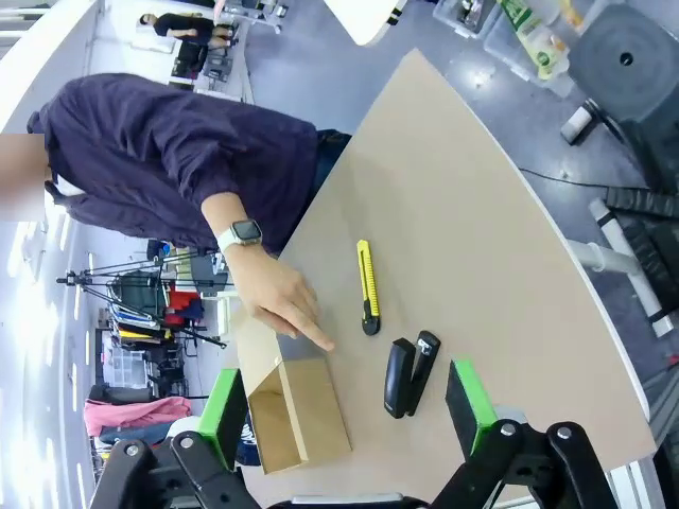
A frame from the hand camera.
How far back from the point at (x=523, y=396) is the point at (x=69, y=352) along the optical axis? 5.32 metres
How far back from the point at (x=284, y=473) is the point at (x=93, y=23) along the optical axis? 3.04 metres
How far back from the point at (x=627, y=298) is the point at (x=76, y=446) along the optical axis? 4.19 metres
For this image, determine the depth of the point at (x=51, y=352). 4.54 metres
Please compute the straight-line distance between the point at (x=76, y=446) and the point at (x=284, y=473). 6.74 metres
